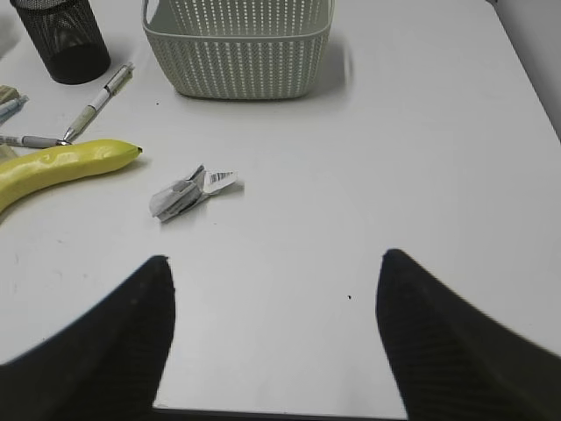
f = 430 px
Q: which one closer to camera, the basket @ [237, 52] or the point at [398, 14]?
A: the basket @ [237, 52]
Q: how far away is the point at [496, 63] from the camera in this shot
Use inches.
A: 21 in
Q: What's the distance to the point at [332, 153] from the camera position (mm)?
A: 458 mm
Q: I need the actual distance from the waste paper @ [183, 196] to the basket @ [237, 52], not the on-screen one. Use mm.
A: 166 mm
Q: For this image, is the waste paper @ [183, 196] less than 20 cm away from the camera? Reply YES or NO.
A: NO
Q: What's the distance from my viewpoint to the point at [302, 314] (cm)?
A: 35 cm
